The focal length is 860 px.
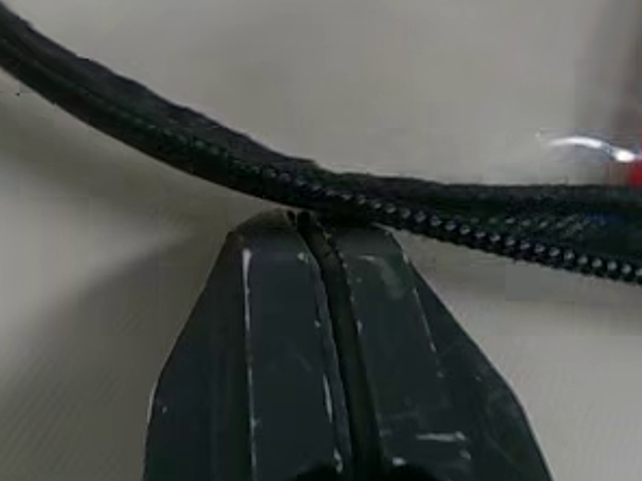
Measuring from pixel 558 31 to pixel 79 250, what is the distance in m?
0.072

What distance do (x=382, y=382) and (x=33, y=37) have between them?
5.4 centimetres

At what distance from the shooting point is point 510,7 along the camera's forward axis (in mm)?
123

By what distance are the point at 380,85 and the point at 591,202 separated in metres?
0.032

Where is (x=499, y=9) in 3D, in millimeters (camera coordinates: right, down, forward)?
(25, -33, 123)

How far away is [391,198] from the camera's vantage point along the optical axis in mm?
92

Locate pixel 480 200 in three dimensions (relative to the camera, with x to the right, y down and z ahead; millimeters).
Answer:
(17, -5, 97)

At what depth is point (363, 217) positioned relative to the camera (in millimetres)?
89

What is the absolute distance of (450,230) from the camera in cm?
9.4

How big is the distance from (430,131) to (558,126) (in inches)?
0.65

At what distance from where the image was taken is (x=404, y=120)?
112mm

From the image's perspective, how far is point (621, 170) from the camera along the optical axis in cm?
10.9

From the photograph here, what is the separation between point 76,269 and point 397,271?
1.70 inches

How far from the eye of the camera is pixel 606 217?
10.1 centimetres

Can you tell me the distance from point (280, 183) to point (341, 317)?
0.021m

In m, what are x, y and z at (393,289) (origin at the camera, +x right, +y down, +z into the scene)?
(0.006, 0.004, 0.075)

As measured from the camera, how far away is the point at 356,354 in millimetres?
68

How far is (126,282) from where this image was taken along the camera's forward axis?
10.0cm
